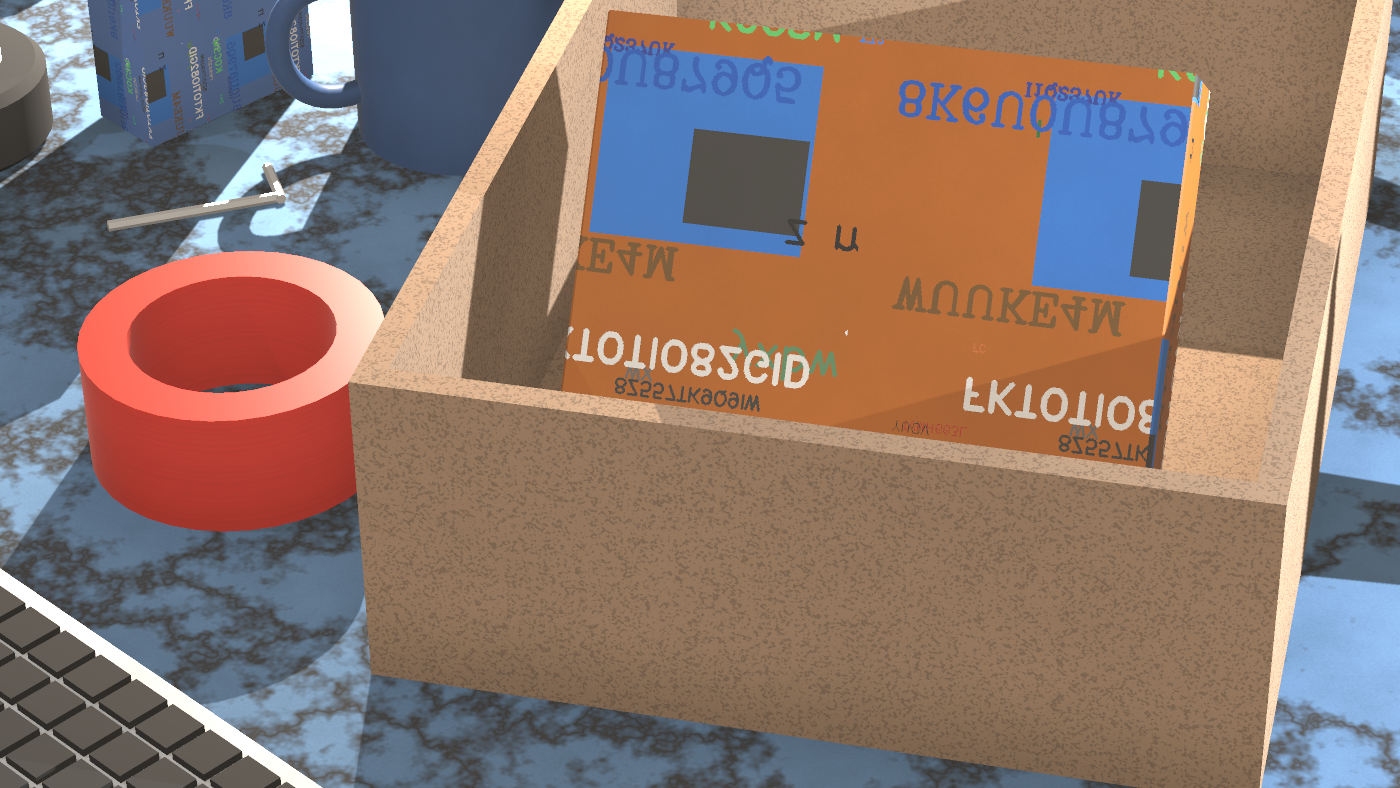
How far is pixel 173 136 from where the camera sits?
1.559m

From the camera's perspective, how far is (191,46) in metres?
1.545

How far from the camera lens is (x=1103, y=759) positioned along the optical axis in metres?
1.210

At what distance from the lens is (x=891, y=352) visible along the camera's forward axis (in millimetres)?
1258

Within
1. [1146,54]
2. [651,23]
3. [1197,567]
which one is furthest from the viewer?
[1146,54]

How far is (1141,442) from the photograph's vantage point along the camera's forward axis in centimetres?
124.1

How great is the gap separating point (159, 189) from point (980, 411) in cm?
42.7

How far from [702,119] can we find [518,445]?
14.6cm

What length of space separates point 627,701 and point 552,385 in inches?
7.53

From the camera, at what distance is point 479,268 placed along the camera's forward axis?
4.257 ft

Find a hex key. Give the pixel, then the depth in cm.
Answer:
(208, 207), 150.8 cm

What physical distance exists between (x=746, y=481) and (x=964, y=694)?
10.3cm

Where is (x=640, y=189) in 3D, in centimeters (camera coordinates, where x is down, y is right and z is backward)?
(-7.0, -2.0, -127.6)

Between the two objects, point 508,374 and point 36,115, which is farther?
point 36,115

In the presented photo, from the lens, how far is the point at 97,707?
48.48 inches

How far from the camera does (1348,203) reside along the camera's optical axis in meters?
1.305

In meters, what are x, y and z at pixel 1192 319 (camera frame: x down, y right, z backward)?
(-0.029, 0.189, -1.434)

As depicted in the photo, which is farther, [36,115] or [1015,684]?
[36,115]
